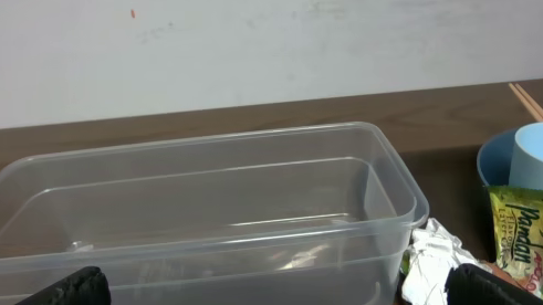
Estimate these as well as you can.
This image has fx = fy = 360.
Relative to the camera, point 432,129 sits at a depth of 47.9cm.
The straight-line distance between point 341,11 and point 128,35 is 32.2cm.
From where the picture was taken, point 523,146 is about 28.4cm away.
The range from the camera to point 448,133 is 46.9cm.
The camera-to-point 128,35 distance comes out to 54.7cm.
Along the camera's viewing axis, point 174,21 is 53.8cm out.
